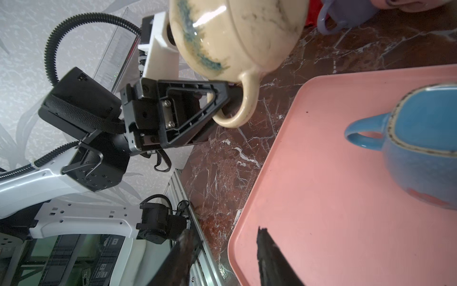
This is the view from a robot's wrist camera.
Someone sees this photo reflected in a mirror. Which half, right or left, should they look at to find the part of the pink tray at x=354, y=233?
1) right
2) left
2)

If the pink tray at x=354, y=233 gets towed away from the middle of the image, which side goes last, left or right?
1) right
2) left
2)

